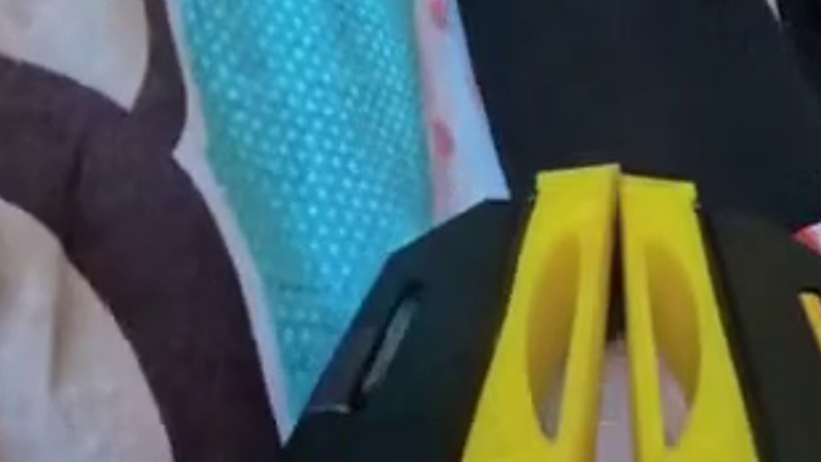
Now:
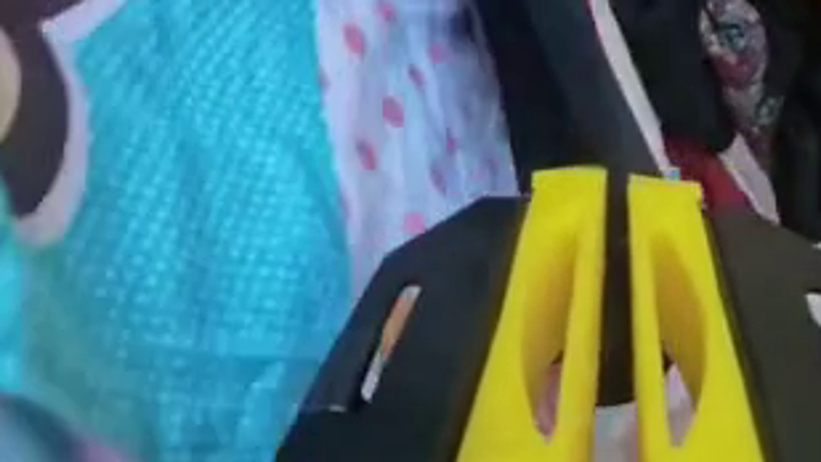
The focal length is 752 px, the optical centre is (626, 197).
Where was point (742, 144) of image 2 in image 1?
out of view
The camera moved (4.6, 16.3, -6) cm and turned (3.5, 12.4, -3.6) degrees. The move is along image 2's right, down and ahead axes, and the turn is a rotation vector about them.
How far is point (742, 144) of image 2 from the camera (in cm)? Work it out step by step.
In image 1: out of view, so can't triangulate
Depth ~ 101.0 cm
